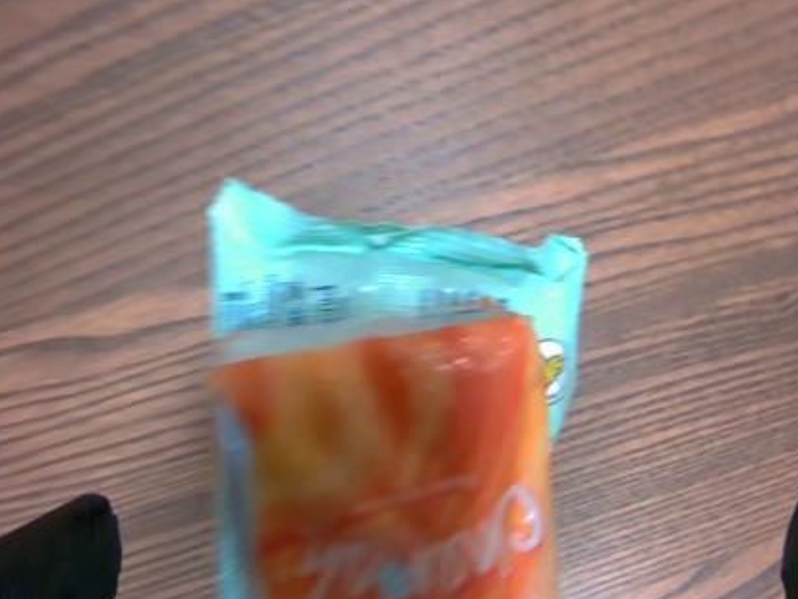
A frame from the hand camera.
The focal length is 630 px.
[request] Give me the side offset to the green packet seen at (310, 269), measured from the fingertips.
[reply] 2.5 cm to the left
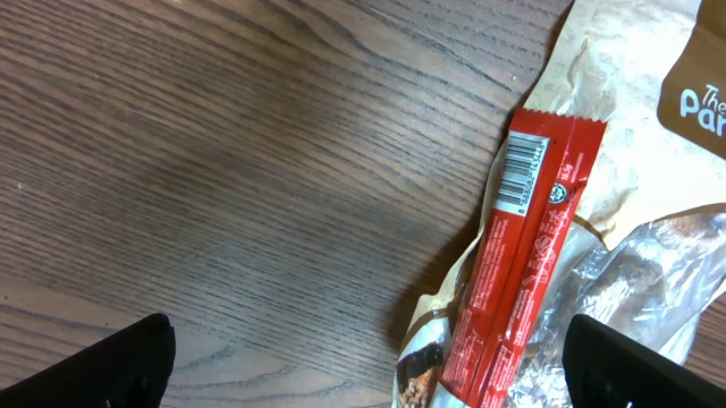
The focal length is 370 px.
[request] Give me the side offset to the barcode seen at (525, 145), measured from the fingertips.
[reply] 6.6 cm to the right
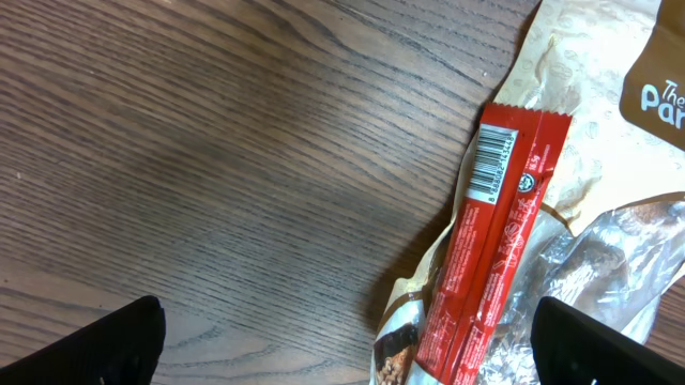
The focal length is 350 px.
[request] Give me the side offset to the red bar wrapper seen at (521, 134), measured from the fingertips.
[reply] 7.5 cm to the right
